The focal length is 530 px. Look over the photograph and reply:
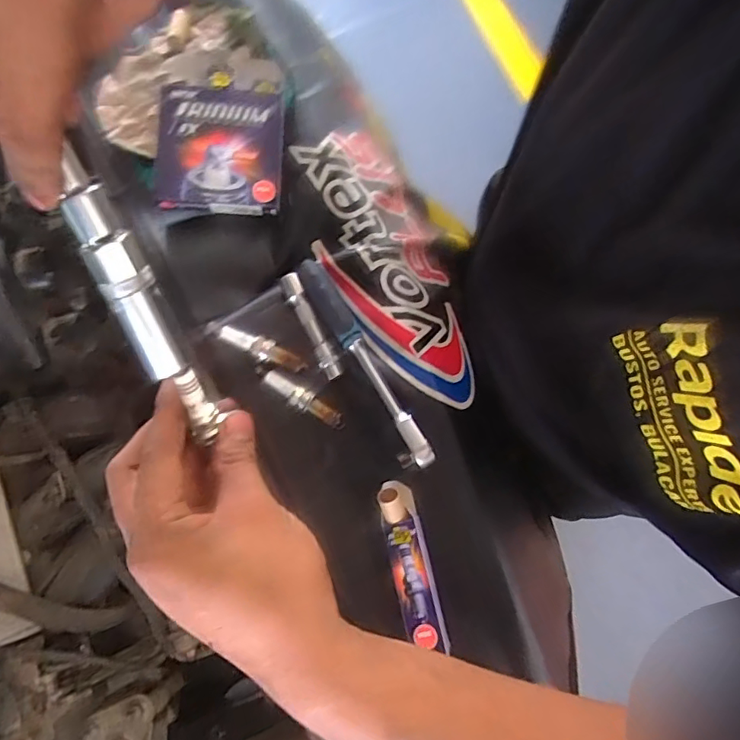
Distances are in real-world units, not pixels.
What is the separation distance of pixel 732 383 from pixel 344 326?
10.67 inches

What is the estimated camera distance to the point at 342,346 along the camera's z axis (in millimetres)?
419

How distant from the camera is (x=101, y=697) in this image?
1.527ft

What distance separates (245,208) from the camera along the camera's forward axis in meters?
0.45

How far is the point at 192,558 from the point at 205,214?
1.015 ft

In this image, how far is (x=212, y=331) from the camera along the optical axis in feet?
1.31

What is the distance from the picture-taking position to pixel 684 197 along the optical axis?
0.710ft

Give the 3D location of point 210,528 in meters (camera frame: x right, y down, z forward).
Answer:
(-0.069, 0.069, 0.229)

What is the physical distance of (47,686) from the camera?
444mm

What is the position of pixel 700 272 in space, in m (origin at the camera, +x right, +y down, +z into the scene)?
(0.135, -0.040, 0.215)

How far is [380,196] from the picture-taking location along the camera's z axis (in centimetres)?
45.6

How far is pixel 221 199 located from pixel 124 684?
17.27 inches

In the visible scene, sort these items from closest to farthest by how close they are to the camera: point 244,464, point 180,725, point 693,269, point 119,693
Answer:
point 693,269
point 244,464
point 119,693
point 180,725

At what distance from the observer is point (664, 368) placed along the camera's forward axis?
23.7 cm

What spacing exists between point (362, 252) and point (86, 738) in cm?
47.9

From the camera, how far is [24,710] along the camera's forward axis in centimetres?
43.5

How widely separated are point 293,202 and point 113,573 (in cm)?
36.4

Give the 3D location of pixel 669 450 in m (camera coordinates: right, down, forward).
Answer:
(0.139, 0.037, 0.245)

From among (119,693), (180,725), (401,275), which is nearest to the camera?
(401,275)

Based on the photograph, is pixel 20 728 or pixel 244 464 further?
pixel 20 728

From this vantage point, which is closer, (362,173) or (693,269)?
(693,269)

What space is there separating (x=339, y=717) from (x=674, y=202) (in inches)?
10.10

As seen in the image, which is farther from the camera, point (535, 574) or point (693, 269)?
point (535, 574)
